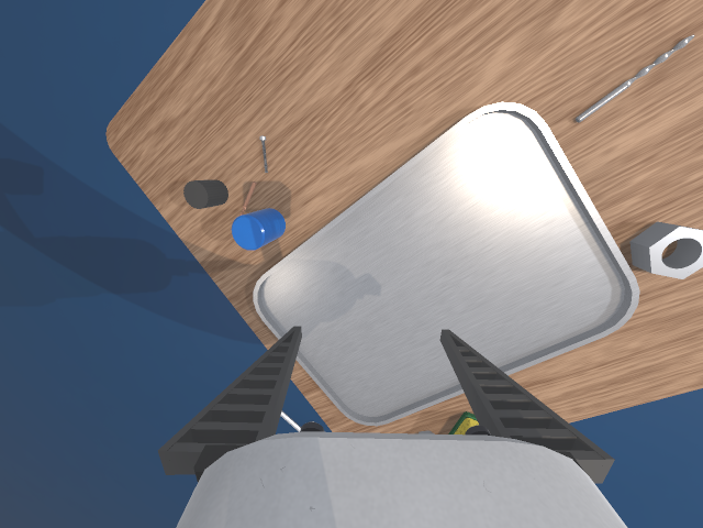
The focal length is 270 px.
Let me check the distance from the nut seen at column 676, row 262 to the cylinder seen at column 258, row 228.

28.8 centimetres

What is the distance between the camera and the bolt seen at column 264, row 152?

21.9 centimetres

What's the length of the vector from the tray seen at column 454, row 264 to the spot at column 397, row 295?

5.4 centimetres

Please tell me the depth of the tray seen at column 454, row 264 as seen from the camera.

21.8 centimetres

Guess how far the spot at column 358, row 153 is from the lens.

20.8 centimetres

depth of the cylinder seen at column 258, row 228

20.1 centimetres

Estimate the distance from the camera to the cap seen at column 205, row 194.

21.5 centimetres

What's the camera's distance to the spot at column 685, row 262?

17.8 centimetres

